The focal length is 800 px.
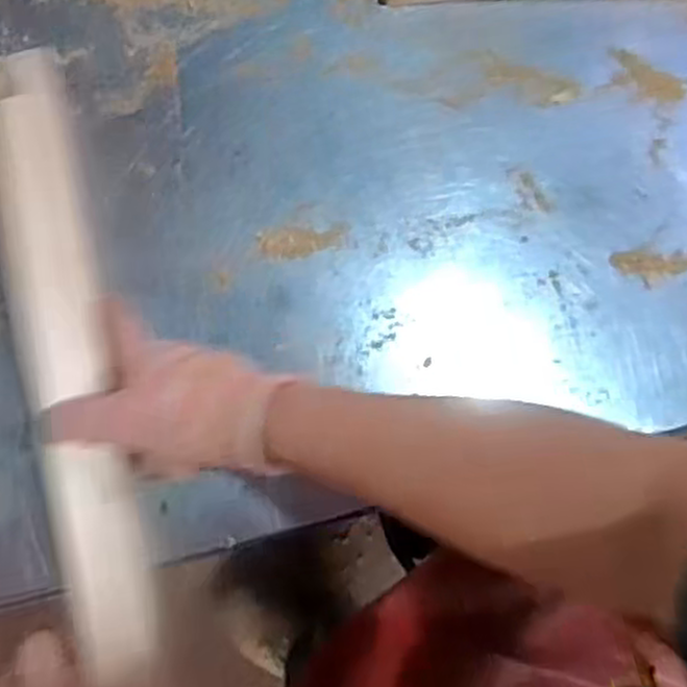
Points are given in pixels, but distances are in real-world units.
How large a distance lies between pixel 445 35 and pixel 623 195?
0.189 m

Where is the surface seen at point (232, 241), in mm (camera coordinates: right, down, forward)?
(-85, -79, 592)

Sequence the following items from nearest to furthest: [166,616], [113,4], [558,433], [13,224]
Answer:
[558,433] < [13,224] < [113,4] < [166,616]

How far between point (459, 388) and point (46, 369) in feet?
0.980

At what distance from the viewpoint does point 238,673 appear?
1291 millimetres

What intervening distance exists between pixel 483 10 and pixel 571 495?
425 millimetres

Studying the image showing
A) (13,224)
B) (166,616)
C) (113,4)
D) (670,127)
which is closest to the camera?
(13,224)

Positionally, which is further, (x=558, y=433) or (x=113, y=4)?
(x=113, y=4)

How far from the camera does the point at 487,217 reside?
2.057ft

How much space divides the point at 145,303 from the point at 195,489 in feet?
0.448

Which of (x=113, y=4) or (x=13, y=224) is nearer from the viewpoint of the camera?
(x=13, y=224)

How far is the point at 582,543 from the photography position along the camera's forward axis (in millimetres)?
370

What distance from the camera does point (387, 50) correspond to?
622 millimetres

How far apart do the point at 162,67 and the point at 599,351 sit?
401 mm

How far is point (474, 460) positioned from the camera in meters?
0.398

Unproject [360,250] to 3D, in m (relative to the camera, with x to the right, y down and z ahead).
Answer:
(0.011, -0.074, 0.613)

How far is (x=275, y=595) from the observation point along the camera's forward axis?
130.9cm

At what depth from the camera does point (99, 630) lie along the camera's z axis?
498mm

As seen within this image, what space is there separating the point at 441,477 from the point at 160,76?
1.254ft

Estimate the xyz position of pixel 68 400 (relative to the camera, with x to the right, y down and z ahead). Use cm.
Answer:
(-17.3, 3.3, 49.2)

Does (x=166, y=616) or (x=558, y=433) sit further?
(x=166, y=616)

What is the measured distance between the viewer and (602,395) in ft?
2.063

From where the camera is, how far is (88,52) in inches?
23.11
